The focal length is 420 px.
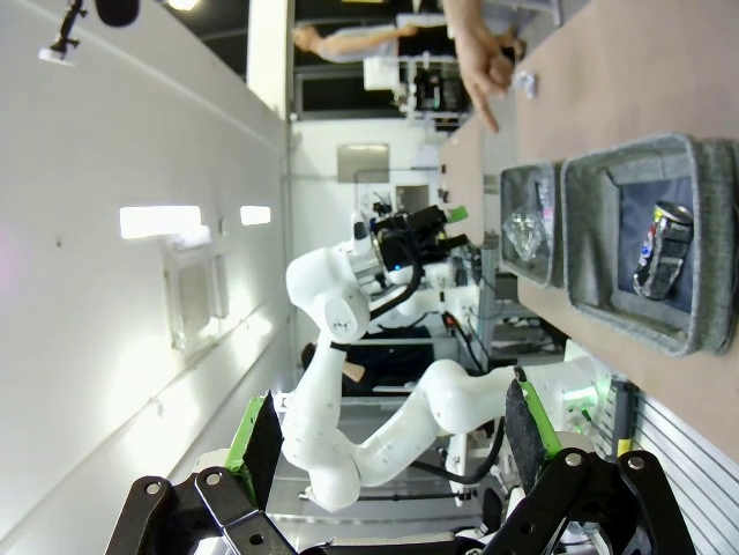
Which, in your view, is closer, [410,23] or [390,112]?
[410,23]

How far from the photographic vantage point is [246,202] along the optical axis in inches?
164.91

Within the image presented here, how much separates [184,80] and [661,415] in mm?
3373

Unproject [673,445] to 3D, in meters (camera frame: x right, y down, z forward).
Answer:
(0.527, 0.274, 0.554)

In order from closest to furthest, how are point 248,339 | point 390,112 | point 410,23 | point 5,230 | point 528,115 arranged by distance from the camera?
point 528,115 < point 5,230 < point 410,23 < point 248,339 < point 390,112

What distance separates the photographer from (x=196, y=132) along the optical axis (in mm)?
3025

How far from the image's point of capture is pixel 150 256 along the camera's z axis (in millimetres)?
2390

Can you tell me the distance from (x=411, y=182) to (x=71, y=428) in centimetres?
539.4

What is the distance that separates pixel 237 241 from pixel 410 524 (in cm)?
303.4

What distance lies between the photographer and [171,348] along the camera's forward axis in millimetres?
2569

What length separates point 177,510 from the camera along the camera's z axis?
3.63 inches

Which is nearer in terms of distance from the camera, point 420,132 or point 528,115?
point 528,115

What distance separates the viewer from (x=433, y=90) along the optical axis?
4.554 metres

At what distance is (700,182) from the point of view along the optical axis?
28.7 cm

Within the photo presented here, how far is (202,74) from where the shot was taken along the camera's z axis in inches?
119.55

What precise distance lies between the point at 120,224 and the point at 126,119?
2.077 feet

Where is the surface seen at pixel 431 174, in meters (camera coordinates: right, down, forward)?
(0.935, -1.647, 6.014)

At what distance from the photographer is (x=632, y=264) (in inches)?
20.16

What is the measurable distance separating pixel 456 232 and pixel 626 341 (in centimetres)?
179.2

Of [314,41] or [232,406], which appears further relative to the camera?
[232,406]

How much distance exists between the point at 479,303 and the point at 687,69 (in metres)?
1.580

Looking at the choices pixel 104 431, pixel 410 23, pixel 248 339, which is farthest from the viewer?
pixel 248 339

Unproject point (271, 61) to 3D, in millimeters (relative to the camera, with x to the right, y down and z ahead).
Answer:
(-1401, -3285, 5491)
